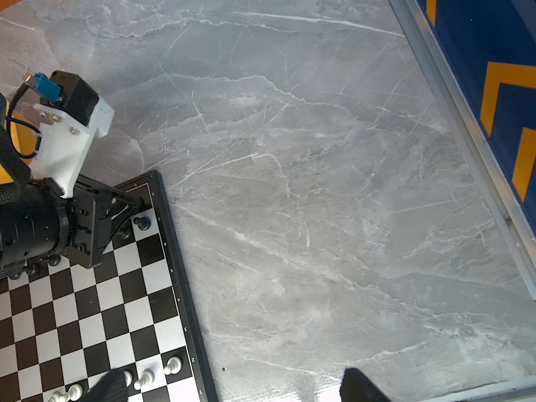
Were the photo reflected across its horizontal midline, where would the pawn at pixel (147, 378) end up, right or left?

left

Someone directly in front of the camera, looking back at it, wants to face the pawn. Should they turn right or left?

right

